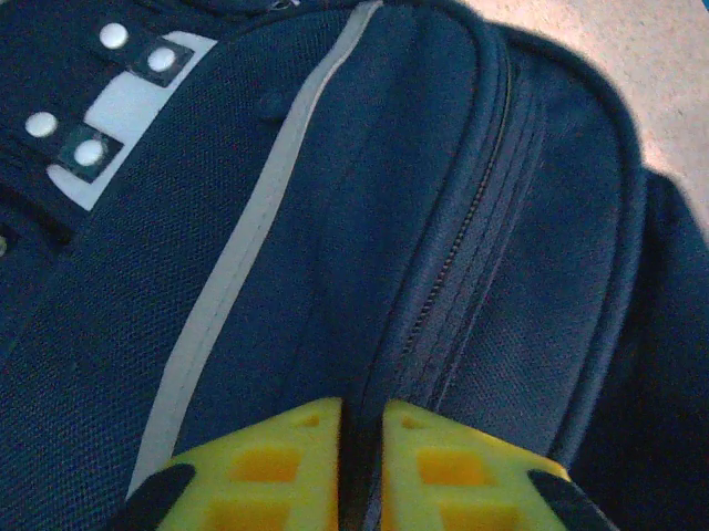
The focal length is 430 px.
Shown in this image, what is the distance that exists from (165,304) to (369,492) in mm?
73

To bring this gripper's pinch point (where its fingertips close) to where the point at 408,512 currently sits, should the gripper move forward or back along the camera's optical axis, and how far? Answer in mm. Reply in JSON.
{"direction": "back", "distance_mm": 39}

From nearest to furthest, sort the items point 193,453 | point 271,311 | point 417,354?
point 193,453, point 417,354, point 271,311

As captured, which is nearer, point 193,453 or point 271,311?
point 193,453

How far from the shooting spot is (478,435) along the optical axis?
73 millimetres

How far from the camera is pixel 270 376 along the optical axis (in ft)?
0.36

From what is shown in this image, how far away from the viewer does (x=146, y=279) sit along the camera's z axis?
0.397 feet

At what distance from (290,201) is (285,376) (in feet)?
0.15

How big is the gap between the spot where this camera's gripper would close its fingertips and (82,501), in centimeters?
7.5

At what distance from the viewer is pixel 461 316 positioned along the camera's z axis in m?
0.10

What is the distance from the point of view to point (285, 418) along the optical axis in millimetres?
79

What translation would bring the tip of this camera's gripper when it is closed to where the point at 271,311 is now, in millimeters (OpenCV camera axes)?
(-23, -22, 20)

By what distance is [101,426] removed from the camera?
0.366 feet

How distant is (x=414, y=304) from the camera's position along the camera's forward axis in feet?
0.29

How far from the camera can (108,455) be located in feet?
0.36

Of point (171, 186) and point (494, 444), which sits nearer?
point (494, 444)

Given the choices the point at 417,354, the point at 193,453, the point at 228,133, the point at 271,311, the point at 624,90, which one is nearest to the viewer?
the point at 193,453

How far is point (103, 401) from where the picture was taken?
0.11 m

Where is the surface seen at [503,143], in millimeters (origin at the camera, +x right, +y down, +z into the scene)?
(34, -28, 98)

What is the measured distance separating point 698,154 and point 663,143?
1.57 inches

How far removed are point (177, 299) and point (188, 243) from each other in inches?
0.63

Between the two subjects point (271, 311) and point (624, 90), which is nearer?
point (271, 311)

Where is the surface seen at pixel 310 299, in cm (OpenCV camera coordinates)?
(-1.1, 0.9, 11.2)

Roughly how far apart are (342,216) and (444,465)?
6.2 cm

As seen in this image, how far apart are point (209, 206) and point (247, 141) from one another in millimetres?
24

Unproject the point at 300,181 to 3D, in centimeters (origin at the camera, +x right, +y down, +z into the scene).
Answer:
(-1.5, -2.3, 11.8)

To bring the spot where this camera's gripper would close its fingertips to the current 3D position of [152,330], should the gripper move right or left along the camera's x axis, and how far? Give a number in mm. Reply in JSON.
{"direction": "left", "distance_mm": 56}
